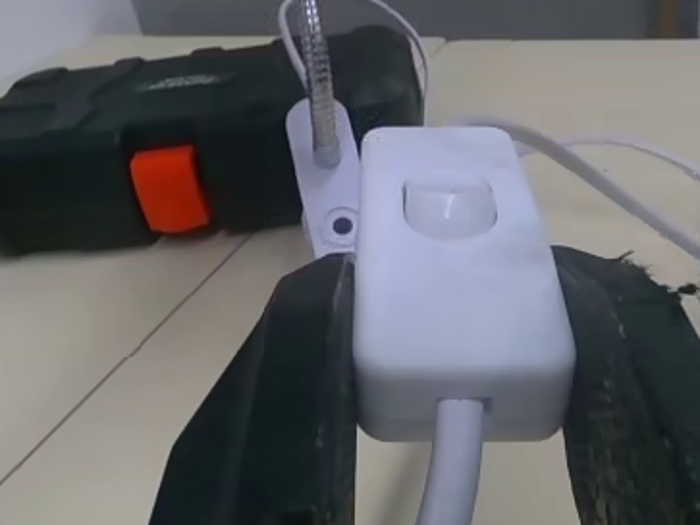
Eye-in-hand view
(1) Distance, the switch near 457,271 to pixel 394,325? [meters]
Solution: 0.011
(2) Distance, pixel 205,82 to pixel 112,273? [meters]
Solution: 0.110
(3) Distance, pixel 373,282 to pixel 380,354? [meters]
Solution: 0.009
(4) Distance, pixel 62,369 to pixel 240,267? [meters]
Solution: 0.089
(5) At what distance from the camera does the switch near 457,271 appear? [meters]
Solution: 0.087
